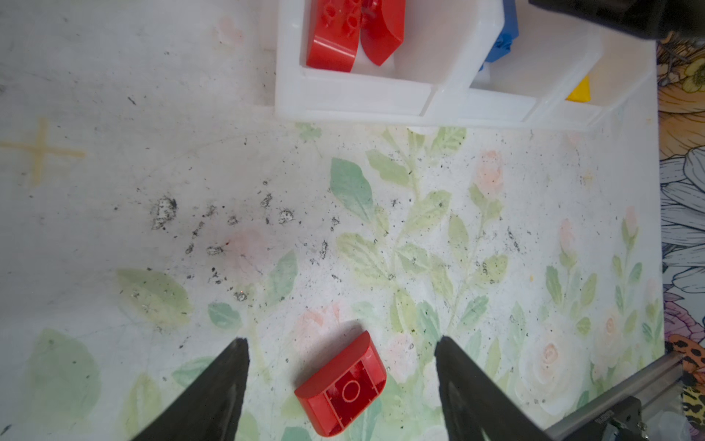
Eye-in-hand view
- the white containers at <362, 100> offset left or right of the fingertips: 0.4 inches right
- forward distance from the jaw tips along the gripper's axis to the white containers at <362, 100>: 4.0 inches
